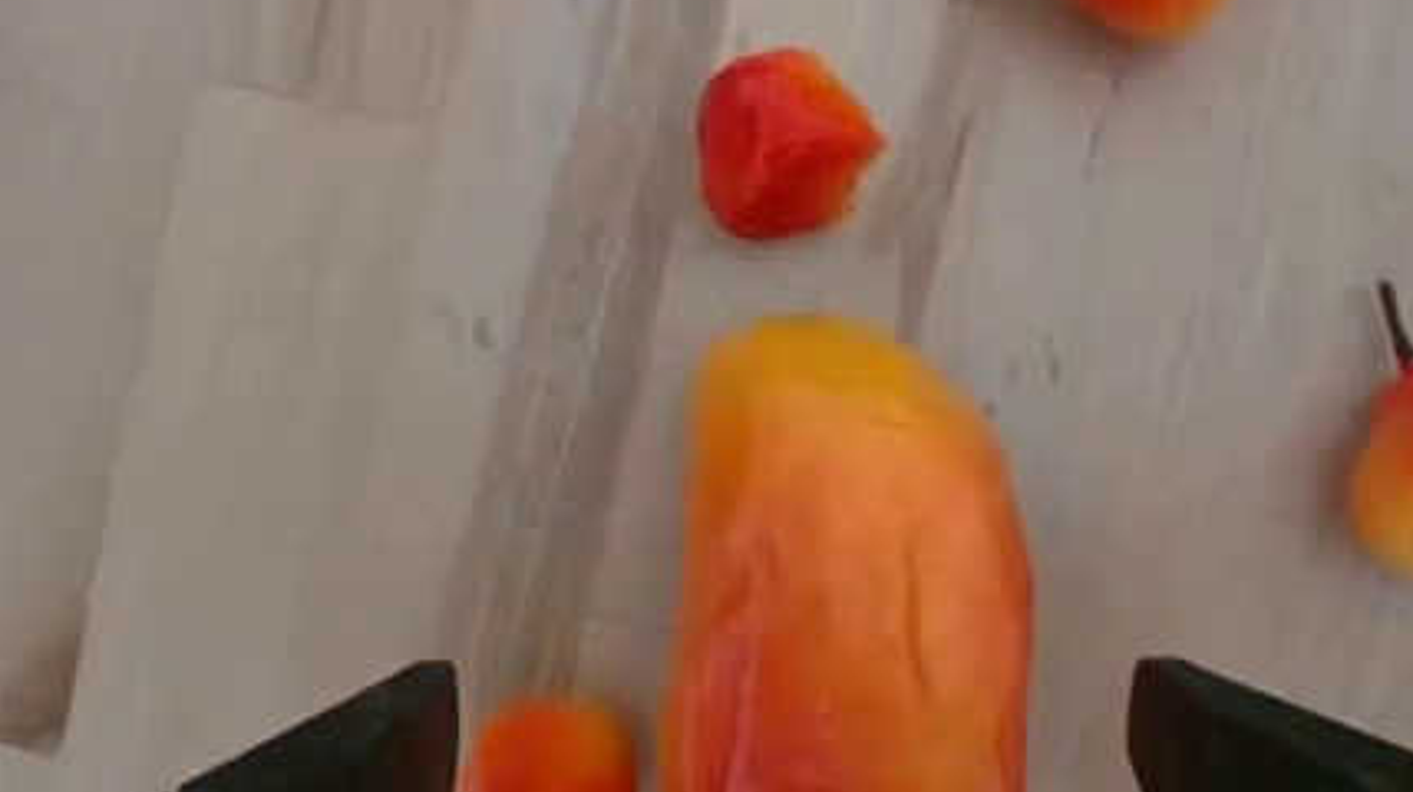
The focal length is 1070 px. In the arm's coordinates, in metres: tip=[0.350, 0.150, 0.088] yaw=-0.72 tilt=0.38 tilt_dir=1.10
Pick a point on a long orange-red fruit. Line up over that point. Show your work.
Long orange-red fruit: pixel (846, 697)
Where the gripper would land: (794, 662)
Error right in the image ~ 0.007 m
Error up in the image ~ -0.005 m
Image right, in the arm's axes = (cos(yaw), sin(yaw)) = (cos(-0.72), sin(-0.72)) = (0.752, -0.659)
Image up, in the arm's axes = (-sin(yaw), cos(yaw)) = (0.659, 0.752)
Move = error right * image right + error up * image up = 0.007 * (0.752, -0.659) + (-0.005) * (0.659, 0.752) = (0.002, -0.008) m
New position = tip + move = (0.350, 0.150) + (0.002, -0.008) = (0.352, 0.142) m
Length of the move = sqrt(0.002**2 + (-0.008)**2) = 0.008 m
Lined up before moving (within 0.02 m)? 0.008 < 0.02, so yes
